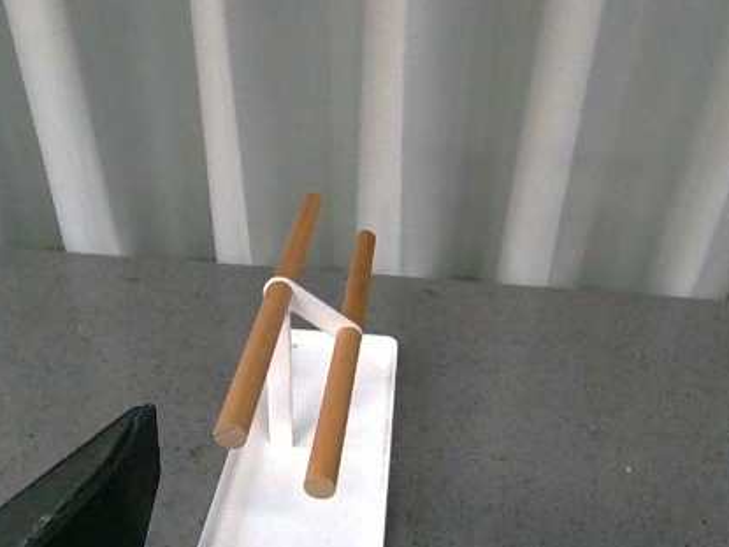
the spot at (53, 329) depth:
60 centimetres.
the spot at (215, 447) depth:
48 centimetres.
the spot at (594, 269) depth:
70 centimetres.
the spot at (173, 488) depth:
45 centimetres.
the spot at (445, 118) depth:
62 centimetres.
